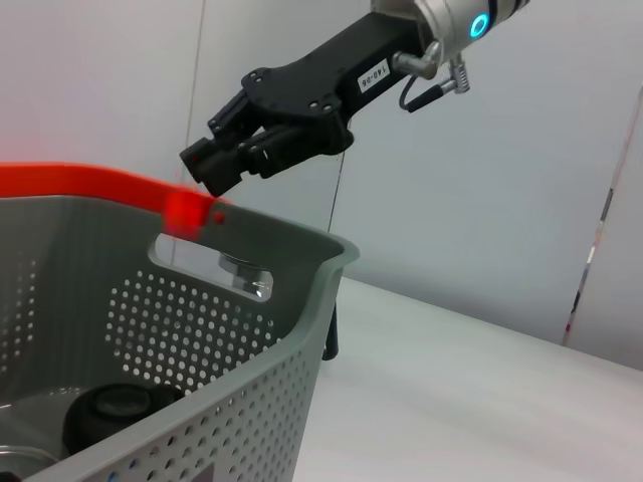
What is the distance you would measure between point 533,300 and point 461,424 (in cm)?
38.9

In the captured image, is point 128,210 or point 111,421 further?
point 128,210

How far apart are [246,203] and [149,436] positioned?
555mm

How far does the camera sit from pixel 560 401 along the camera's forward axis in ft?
2.243

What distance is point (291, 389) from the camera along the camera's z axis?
0.346 m

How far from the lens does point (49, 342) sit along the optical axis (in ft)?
1.594

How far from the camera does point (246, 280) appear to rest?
0.597m

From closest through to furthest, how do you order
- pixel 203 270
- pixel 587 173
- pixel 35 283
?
pixel 35 283 < pixel 203 270 < pixel 587 173

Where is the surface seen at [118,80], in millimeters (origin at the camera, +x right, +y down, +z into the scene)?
(-166, -139, 522)

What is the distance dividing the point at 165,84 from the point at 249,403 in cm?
37.5

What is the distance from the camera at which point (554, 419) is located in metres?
0.637

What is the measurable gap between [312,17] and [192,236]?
0.428 m

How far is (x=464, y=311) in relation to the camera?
37.72 inches

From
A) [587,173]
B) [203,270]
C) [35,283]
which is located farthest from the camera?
[587,173]

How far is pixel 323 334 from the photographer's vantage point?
0.368m

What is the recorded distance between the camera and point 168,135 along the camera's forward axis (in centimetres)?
59.6

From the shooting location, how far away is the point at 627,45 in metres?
0.814

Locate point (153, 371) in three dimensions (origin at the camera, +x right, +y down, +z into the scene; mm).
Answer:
(-128, 100, 486)

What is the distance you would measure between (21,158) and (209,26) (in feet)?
0.783

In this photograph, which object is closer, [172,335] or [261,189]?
[172,335]

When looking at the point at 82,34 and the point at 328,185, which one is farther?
the point at 328,185

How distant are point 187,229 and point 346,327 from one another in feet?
1.183

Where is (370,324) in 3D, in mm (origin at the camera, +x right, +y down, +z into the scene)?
(72, 104, 795)
